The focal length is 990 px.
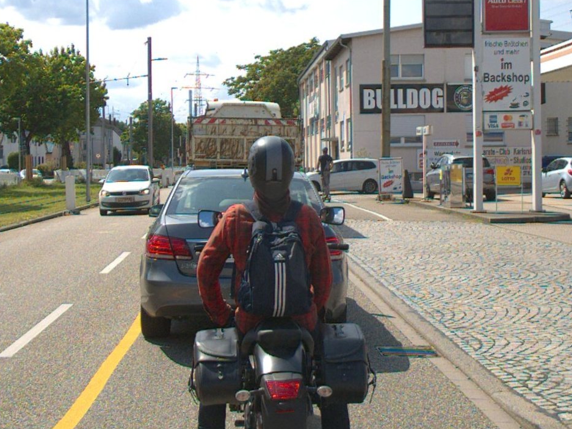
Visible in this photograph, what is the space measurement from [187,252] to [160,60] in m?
62.6

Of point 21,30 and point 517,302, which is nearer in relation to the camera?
point 517,302

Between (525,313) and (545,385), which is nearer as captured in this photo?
(545,385)

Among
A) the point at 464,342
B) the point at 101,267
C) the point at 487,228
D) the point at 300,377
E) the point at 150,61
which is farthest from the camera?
the point at 150,61

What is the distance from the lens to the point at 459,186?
28.5 meters

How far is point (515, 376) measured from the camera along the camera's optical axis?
7.32 meters

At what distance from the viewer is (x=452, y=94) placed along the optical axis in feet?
163

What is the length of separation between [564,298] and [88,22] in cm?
3364

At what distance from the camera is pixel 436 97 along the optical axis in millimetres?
49803

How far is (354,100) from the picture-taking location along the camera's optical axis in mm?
49591

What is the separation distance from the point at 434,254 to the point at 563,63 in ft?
58.9

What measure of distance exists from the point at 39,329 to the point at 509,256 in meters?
8.29

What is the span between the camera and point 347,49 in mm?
51404

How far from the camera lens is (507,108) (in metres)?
25.8

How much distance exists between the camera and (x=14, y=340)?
856cm

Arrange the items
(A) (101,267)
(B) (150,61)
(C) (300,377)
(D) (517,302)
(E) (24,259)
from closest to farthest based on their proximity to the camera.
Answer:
(C) (300,377) < (D) (517,302) < (A) (101,267) < (E) (24,259) < (B) (150,61)

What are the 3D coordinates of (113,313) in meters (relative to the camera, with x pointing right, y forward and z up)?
(-1.79, 10.25, -0.98)

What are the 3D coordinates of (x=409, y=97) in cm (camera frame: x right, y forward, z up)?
(622, 4976, 563)

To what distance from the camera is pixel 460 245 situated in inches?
683

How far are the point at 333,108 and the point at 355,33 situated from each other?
10.5 metres

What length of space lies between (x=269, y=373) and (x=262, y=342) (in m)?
0.14

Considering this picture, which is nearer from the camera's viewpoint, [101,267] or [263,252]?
[263,252]

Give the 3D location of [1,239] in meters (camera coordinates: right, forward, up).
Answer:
(-5.97, 20.61, -0.50)
